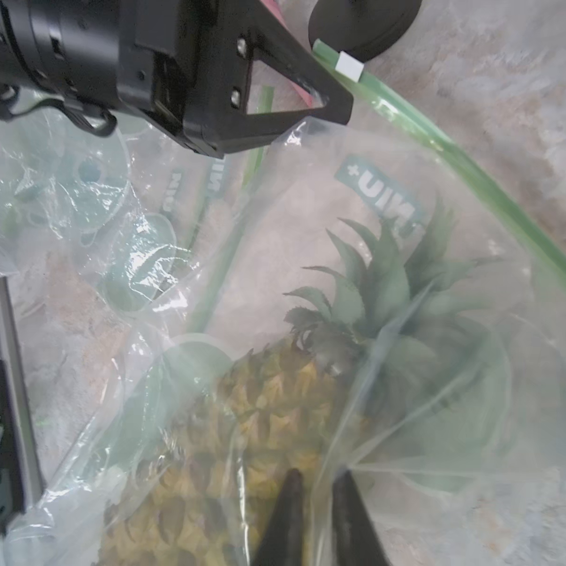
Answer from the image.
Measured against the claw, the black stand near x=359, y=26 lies right.
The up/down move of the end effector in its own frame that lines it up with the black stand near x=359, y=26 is 172 millimeters up.
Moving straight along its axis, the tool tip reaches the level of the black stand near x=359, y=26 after 324 millimeters.
